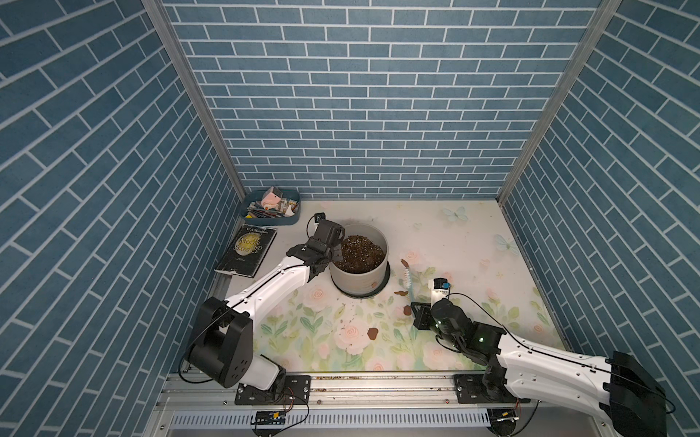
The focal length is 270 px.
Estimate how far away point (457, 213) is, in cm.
119.1
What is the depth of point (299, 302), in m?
0.92
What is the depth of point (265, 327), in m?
0.87
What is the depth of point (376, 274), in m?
0.80
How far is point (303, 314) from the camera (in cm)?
89.6
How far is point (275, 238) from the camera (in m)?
1.09
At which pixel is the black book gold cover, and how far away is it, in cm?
(242, 257), 101.2 cm
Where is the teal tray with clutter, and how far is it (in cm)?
(271, 206), 112.9 cm
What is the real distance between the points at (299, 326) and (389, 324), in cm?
29.3
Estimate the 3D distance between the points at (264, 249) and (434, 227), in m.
0.70
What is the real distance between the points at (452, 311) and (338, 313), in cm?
41.6
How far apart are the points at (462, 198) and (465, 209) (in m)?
0.09
